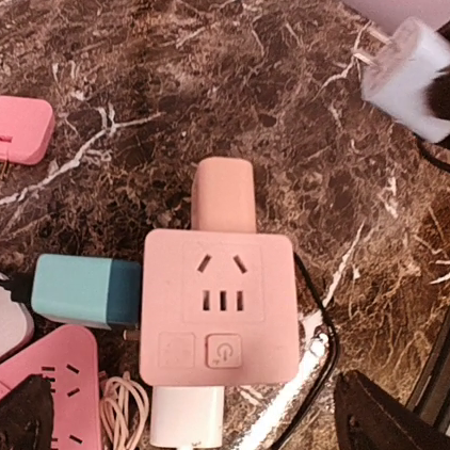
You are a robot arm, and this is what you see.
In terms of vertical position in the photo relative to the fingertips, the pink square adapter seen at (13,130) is further up.
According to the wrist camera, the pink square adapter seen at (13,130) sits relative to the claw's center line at 0.034 m up.
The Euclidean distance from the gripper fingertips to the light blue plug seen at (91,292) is 0.065 m.
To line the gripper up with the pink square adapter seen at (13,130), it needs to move 0.143 m to the left.
